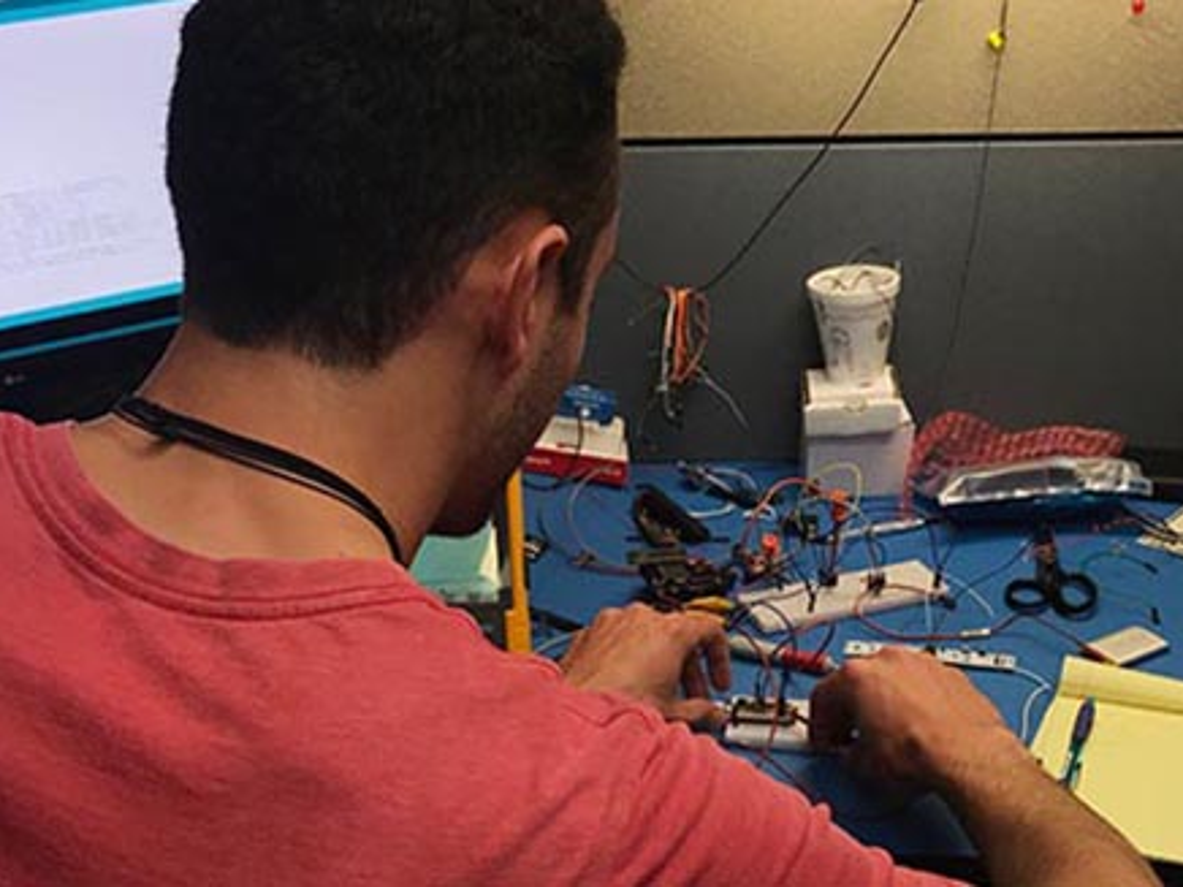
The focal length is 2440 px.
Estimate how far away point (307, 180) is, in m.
1.158
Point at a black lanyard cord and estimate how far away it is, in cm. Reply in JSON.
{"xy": [256, 459], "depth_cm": 116.5}
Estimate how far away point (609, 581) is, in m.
1.789
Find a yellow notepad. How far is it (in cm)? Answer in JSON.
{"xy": [1151, 758], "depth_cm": 157.2}
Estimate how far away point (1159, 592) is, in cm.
176.0
